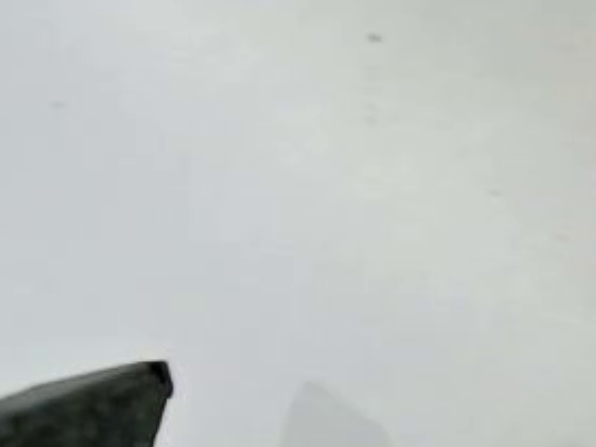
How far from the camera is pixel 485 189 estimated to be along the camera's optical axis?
0.500ft

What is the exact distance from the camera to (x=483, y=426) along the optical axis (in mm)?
125

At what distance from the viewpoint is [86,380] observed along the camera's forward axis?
0.293ft

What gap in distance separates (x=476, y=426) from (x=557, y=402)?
0.68 inches

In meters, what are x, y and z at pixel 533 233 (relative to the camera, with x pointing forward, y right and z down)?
(0.145, 0.052, 0.002)

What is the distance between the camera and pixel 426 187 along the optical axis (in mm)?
155

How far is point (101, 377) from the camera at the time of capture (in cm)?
8.6

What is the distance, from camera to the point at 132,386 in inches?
3.57

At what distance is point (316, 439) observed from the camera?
12.7 centimetres

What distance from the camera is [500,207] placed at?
0.490 ft

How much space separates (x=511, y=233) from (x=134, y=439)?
3.69 inches

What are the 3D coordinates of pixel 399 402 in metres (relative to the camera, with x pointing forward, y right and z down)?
(0.129, 0.020, 0.036)

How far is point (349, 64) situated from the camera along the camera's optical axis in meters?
0.18

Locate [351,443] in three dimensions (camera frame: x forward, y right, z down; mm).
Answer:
(126, 10, 43)
